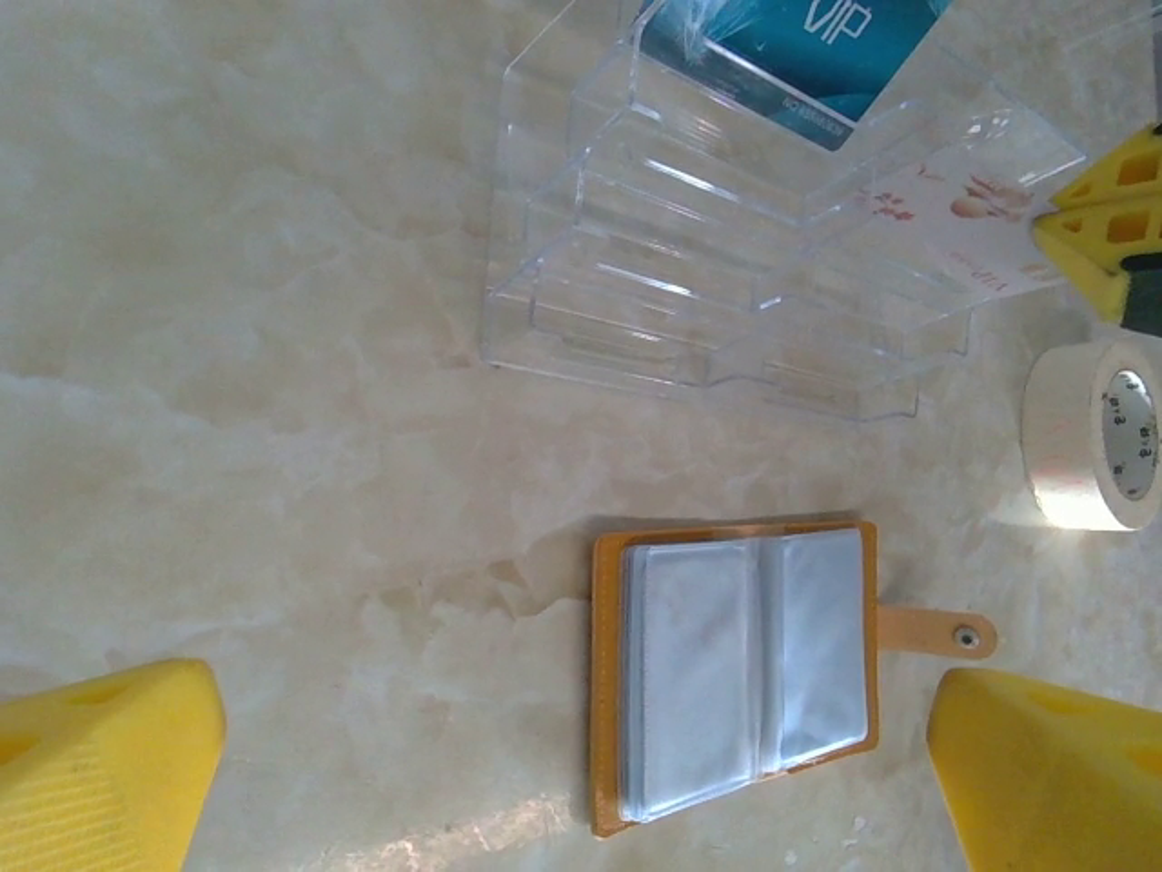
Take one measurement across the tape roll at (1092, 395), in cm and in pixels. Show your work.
True size ≈ 11.2 cm
Edge pixels: (1092, 342), (1092, 529)
Size in the image = 529 − 342 = 187 px
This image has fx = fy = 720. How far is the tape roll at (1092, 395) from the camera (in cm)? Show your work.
Depth = focal length × true size ÷ size in the image = 720 × 11.2 ÷ 187 = 43.1 cm
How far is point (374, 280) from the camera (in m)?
0.216
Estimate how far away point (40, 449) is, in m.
0.170
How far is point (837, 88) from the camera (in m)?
0.210
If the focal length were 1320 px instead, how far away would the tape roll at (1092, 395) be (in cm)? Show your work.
Depth = focal length × true size ÷ size in the image = 1320 × 11.2 ÷ 187 = 79.1 cm
